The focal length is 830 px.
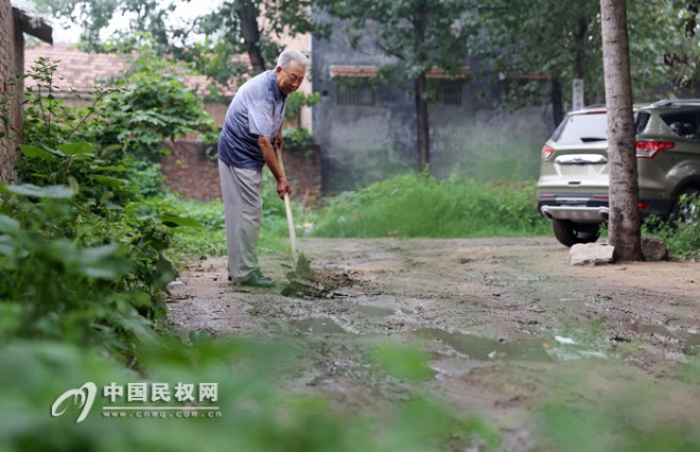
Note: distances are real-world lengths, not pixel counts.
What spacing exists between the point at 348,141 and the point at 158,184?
6.53 meters

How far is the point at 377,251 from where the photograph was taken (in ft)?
35.0

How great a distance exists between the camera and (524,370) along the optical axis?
11.4ft

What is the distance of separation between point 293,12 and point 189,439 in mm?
19423

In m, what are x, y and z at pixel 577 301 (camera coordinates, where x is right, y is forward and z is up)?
(1.57, 5.75, -0.52)

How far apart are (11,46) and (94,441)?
21.9 feet

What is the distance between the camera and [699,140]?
987 centimetres

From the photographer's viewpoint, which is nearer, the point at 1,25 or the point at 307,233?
the point at 1,25

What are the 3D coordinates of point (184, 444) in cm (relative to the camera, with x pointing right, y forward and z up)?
(-26, 130, -34)

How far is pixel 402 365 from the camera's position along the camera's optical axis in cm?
158

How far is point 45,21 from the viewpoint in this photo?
26.8 ft

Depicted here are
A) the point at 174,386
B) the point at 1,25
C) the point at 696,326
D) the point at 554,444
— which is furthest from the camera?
the point at 1,25

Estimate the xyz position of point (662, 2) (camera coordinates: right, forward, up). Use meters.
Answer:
(5.39, 14.35, 3.85)

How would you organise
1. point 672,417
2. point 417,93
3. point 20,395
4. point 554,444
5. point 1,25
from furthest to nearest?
point 417,93 → point 1,25 → point 672,417 → point 554,444 → point 20,395

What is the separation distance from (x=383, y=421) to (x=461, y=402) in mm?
467

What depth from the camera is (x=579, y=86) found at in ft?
54.1

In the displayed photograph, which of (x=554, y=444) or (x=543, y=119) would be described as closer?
(x=554, y=444)

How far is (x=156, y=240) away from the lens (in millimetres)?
4832

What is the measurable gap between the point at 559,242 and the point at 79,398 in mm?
10123

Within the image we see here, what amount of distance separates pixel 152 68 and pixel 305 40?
13.0 m

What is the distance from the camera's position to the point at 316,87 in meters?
22.1

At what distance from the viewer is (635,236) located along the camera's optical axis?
8531 mm

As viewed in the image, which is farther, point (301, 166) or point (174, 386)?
point (301, 166)
